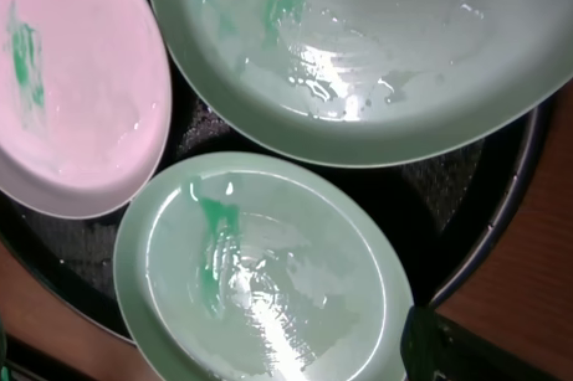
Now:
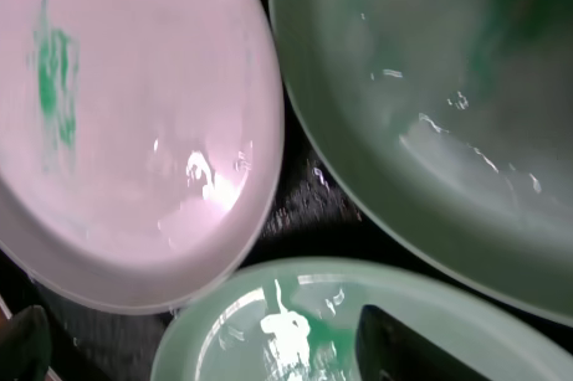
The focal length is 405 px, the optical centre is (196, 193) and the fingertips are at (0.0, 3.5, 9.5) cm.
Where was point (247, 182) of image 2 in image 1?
[159, 114]
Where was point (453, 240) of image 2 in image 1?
[277, 131]
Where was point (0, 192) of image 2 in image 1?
out of view
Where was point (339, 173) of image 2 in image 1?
[207, 98]
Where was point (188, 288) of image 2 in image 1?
[130, 193]
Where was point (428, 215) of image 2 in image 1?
[262, 119]
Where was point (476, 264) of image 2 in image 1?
[291, 144]
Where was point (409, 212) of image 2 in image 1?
[251, 118]
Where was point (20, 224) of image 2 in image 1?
[10, 171]
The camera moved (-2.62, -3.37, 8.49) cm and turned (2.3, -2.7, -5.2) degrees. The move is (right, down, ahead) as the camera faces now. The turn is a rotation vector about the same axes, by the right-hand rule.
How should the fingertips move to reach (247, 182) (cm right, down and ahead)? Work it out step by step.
Match in image 1: (159, 114)
Lens distortion: small
With the camera's turn undone = (159, 114) rotated by (-2.3, 2.7, 5.2) degrees = (185, 129)
Disparity in x = 185 − 247 = -62 px
Pixels from centre = 185 − 196 = -11 px
Depth = (focal length × move right − pixels from centre × move ahead) ÷ disparity = (405 × (-2.62) − (-11) × 8.49) ÷ (-62) = (-1061.1 − (-93.39)) ÷ (-62) = -967.71 ÷ (-62) = 15.6 cm
Right of the camera = (x − centre x) × depth ÷ focal length = (247 − 196) × 15.6 ÷ 405 = 2.0 cm
Down from the camera = (y − centre y) × depth ÷ focal length = (182 − 193) × 15.6 ÷ 405 = -0.4 cm
Offset = (right, down, depth) − fingertips = (2.0, -0.4, 15.6) − (0.0, 3.5, 9.5) = (2.0, -3.9, 6.1) cm
Would the fingertips close on that exact spot? no
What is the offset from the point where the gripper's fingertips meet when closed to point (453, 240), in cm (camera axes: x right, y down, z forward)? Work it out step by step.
Match in image 1: (277, 131)
Lens distortion: small
With the camera's turn undone = (277, 131) rotated by (-2.3, 2.7, 5.2) degrees = (301, 155)
Disparity in x = 301 − 453 = -152 px
Pixels from centre = 301 − 196 = 105 px
Depth = (focal length × move right − pixels from centre × move ahead) ÷ disparity = (405 × (-2.62) − 105 × 8.49) ÷ (-152) = (-1061.1 − 891.45) ÷ (-152) = -1952.55 ÷ (-152) = 12.8 cm
Right of the camera = (x − centre x) × depth ÷ focal length = (453 − 196) × 12.8 ÷ 405 = 8.1 cm
Down from the camera = (y − centre y) × depth ÷ focal length = (240 − 193) × 12.8 ÷ 405 = 1.5 cm
Offset = (right, down, depth) − fingertips = (8.1, 1.5, 12.8) − (0.0, 3.5, 9.5) = (8.1, -2.0, 3.3) cm
Would the fingertips close on that exact spot? no
